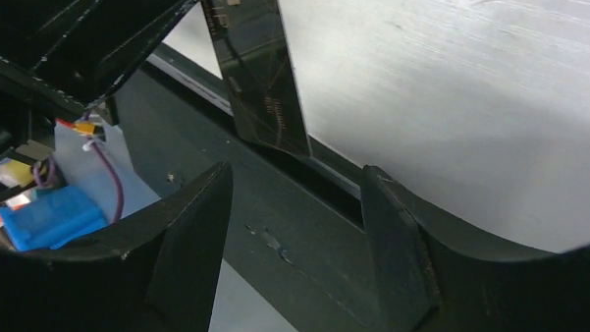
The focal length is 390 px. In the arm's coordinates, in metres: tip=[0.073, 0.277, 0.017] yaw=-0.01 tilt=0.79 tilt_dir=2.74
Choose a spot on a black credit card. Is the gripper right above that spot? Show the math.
Black credit card: at (255, 55)
Going straight down, the gripper lands at: (329, 148)
Gap right in the image ≈ -0.042 m
Gap up in the image ≈ 0.029 m
Image right, in the arm's axes = (cos(yaw), sin(yaw)) = (cos(-0.01), sin(-0.01)) = (1.000, -0.010)
Image up, in the arm's axes = (-sin(yaw), cos(yaw)) = (0.010, 1.000)
Move = gap right × image right + gap up × image up = -0.042 × (1.000, -0.010) + 0.029 × (0.010, 1.000) = (-0.042, 0.029) m
Goal = tip + move = (0.073, 0.277) + (-0.042, 0.029) = (0.031, 0.306) m
Length of the move = √((-0.042)² + 0.029²) = 0.051 m
Lined up (within 0.02 m)? 0.051 ≥ 0.02, so no
